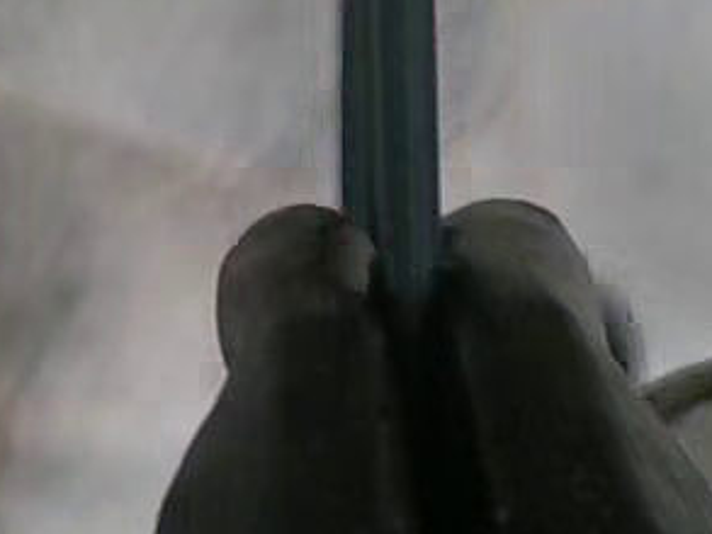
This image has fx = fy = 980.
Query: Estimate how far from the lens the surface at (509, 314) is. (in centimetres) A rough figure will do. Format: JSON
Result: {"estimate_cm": 8}
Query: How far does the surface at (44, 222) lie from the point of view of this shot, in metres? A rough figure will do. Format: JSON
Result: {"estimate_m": 0.64}
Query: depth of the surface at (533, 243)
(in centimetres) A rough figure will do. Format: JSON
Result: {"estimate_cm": 9}
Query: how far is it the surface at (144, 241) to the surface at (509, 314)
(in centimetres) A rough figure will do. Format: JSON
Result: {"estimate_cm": 58}
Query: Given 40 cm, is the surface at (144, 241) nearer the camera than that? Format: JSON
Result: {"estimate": false}
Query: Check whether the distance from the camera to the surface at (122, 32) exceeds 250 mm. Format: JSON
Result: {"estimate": true}
